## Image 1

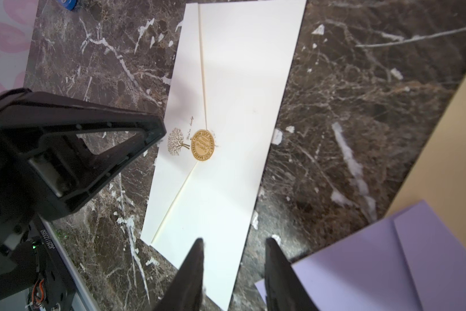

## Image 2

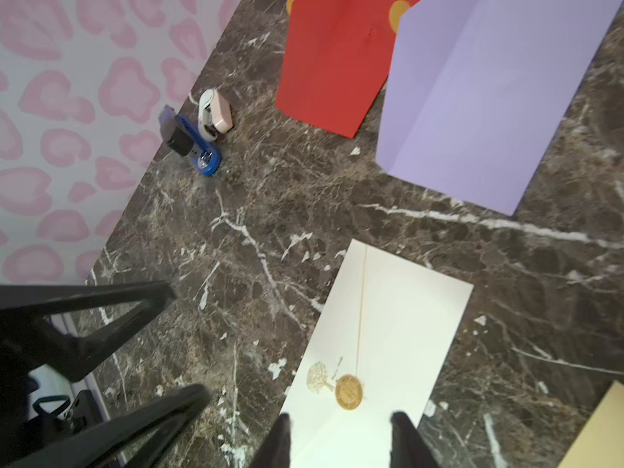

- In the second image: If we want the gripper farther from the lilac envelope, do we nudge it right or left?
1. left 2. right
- 1
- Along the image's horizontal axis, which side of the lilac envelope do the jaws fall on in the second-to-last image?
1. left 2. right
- 1
